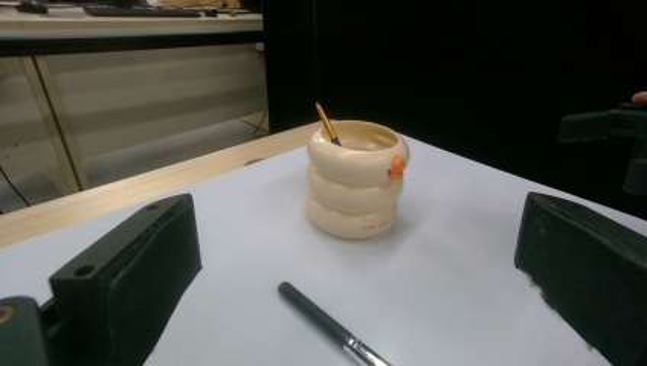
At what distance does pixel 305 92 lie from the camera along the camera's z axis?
148.7 cm

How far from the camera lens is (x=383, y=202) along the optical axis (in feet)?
1.048

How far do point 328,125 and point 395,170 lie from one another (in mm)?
87

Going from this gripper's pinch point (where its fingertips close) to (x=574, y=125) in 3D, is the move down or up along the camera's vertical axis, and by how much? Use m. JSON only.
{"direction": "up", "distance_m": 0.058}

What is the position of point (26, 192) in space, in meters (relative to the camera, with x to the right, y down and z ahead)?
(-1.109, 0.036, 1.227)

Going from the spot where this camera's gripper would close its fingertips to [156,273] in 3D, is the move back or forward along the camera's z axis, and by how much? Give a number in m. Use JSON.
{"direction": "back", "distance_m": 0.044}

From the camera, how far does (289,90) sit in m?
1.441

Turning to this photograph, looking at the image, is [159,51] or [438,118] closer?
[438,118]

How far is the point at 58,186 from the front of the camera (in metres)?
1.299

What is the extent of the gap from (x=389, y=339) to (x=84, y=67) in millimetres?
1402

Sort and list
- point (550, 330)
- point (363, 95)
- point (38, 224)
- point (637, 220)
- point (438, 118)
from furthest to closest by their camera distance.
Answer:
point (363, 95)
point (438, 118)
point (637, 220)
point (38, 224)
point (550, 330)

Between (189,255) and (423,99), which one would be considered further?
(423,99)

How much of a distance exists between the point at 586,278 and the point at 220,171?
46.3 cm

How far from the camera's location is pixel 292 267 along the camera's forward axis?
0.302 m

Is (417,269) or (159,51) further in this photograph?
(159,51)

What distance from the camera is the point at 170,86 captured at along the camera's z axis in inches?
56.03

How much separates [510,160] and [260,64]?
131.4 centimetres

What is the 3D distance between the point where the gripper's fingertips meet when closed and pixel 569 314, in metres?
0.065

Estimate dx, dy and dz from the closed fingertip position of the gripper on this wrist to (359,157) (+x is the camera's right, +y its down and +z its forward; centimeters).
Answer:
(2.2, -3.0, 17.8)

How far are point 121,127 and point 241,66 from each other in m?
0.633

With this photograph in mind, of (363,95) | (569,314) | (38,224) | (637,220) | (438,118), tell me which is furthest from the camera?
(363,95)

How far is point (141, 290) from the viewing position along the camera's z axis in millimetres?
64

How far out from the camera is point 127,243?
0.064 m

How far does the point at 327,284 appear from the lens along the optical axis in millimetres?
287

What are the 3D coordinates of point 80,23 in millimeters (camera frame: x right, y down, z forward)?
(-772, -507, 1042)

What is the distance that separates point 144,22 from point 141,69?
214mm

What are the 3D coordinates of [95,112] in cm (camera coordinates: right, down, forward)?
(-86.8, -27.1, 125.0)
